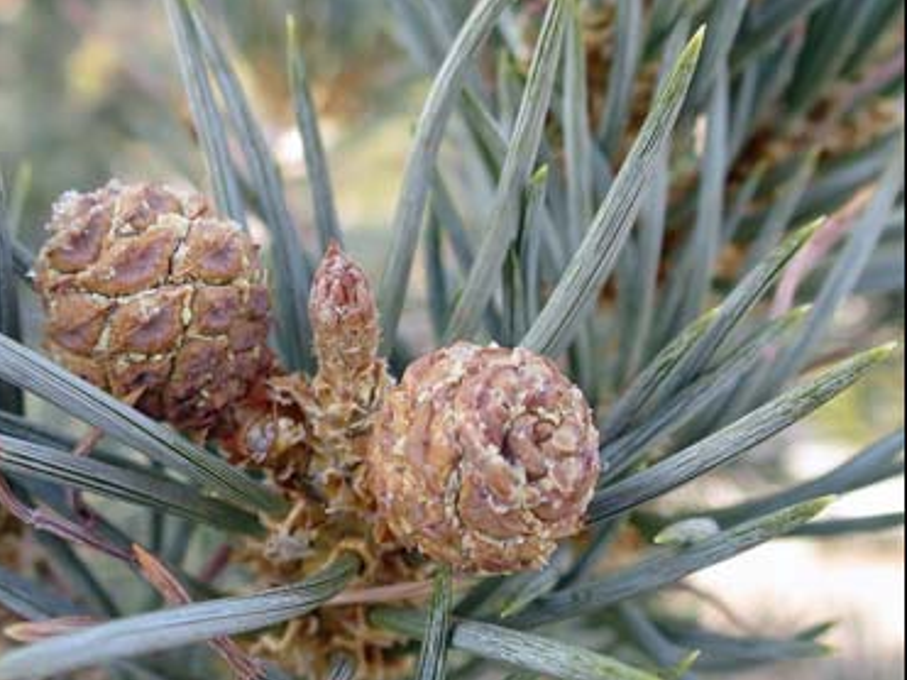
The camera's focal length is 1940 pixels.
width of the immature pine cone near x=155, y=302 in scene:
1.3 centimetres
